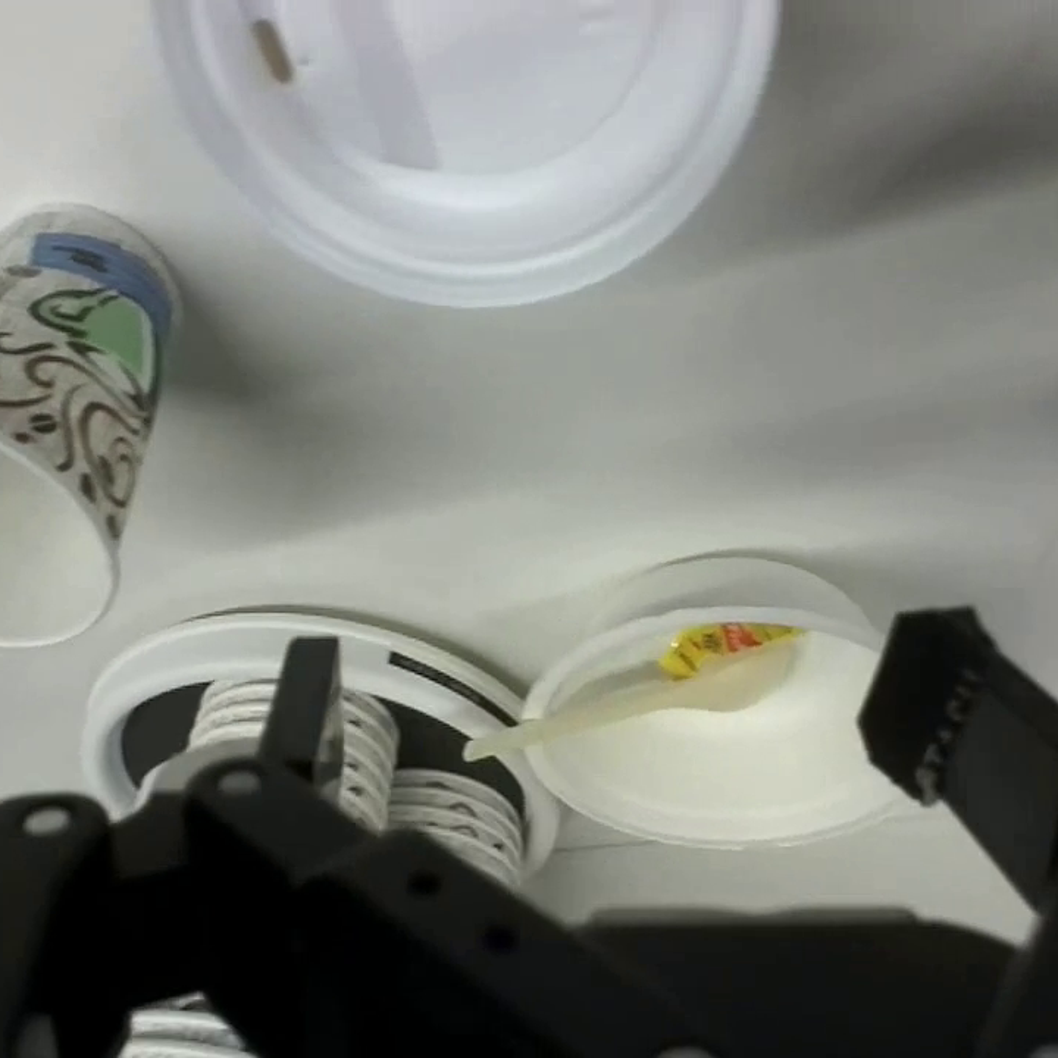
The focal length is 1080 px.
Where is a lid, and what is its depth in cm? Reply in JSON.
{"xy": [500, 88], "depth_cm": 17.9}
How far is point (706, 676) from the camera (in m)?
0.43
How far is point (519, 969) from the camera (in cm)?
8.1
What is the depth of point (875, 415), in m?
0.35
